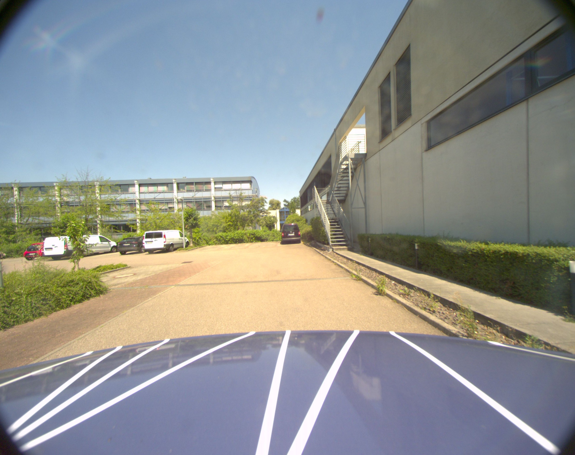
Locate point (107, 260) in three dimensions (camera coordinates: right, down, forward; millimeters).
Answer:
(-13613, 2275, 15193)

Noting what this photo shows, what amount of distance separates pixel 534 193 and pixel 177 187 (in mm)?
37409

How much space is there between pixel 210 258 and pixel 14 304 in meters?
8.94

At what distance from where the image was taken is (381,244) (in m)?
7.35

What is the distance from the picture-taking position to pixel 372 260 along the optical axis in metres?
7.95

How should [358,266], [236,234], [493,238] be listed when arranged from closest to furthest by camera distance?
[493,238] < [358,266] < [236,234]

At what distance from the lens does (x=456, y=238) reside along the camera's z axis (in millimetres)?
5645

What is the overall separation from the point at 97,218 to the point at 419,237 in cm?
3905

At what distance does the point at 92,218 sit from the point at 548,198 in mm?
37468

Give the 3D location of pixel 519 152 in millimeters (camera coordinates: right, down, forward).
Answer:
(4634, -1546, 4051)

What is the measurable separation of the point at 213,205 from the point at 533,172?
3340cm

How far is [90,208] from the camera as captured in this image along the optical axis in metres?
28.7

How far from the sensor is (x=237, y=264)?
10.2 m

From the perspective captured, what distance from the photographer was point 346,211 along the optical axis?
1490cm

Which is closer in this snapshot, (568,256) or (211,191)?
(568,256)

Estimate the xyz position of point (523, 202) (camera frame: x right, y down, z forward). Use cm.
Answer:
(471, -54, 405)

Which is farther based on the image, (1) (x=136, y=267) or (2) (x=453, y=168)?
(1) (x=136, y=267)

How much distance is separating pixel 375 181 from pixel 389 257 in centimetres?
486

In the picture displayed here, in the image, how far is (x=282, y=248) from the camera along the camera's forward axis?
16091mm

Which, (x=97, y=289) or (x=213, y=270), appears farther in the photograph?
(x=213, y=270)

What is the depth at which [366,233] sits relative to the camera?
1115cm

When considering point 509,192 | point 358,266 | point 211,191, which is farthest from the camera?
point 211,191

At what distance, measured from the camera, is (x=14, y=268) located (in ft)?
45.5
